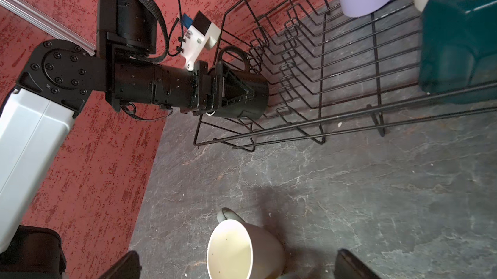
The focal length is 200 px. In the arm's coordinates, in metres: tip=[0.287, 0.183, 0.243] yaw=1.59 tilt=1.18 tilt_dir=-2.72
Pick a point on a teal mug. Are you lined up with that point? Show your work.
Teal mug: pixel (471, 42)
Spot straight below the gripper: (368, 270)
Error right in the image ≈ 0.146 m
Error up in the image ≈ 0.140 m
Image right, in the arm's axes = (cos(yaw), sin(yaw)) = (cos(1.59), sin(1.59)) = (-0.019, 1.000)
Image up, in the arm's axes = (-sin(yaw), cos(yaw)) = (-1.000, -0.019)
Move = error right · image right + error up · image up = 0.146 · (-0.019, 1.000) + 0.140 · (-1.000, -0.019) = (-0.143, 0.143) m
New position = tip + move = (0.287, 0.183) + (-0.143, 0.143) = (0.144, 0.326) m
Length of the move = √((-0.143)² + 0.143²) = 0.202 m
Lined up (within 0.02 m)? 0.202 ≥ 0.02, so no
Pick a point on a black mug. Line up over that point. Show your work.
Black mug: pixel (258, 104)
Spot straight below the gripper: (368, 270)
Error right in the image ≈ -0.071 m
Error up in the image ≈ 0.230 m
Image right, in the arm's axes = (cos(yaw), sin(yaw)) = (cos(1.59), sin(1.59)) = (-0.019, 1.000)
Image up, in the arm's axes = (-sin(yaw), cos(yaw)) = (-1.000, -0.019)
Move = error right · image right + error up · image up = -0.071 · (-0.019, 1.000) + 0.230 · (-1.000, -0.019) = (-0.229, -0.075) m
New position = tip + move = (0.287, 0.183) + (-0.229, -0.075) = (0.058, 0.108) m
Length of the move = √((-0.229)² + (-0.075)²) = 0.241 m
Lined up before moving (within 0.02 m)? 0.241 ≥ 0.02, so no
